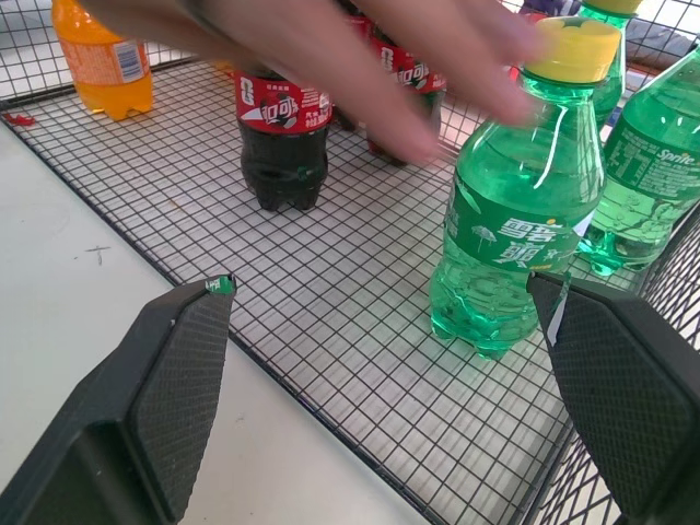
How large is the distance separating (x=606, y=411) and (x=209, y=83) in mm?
485

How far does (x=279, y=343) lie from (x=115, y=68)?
0.886 feet

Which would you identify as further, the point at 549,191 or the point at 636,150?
the point at 636,150

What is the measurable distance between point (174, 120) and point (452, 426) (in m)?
0.357

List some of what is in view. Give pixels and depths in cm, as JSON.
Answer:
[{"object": "green Sprite bottle", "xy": [515, 207], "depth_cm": 16.9}]

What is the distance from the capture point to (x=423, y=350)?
0.250 m

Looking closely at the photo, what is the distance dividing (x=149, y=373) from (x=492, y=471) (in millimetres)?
192

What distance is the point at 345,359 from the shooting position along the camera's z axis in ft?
0.789

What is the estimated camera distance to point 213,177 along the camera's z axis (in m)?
0.347

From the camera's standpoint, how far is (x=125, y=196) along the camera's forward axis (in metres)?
0.319

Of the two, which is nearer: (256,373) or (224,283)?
(224,283)

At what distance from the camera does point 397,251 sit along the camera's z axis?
30.8 centimetres

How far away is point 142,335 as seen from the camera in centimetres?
6.9

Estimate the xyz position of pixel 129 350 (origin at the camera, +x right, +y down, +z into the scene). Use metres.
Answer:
(-0.033, 0.014, 0.066)

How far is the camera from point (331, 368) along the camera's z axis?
0.235 m

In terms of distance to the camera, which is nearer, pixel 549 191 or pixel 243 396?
pixel 549 191

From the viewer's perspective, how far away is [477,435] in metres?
0.216

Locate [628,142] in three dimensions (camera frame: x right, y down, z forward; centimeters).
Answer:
(16.3, -6.8, 24.5)
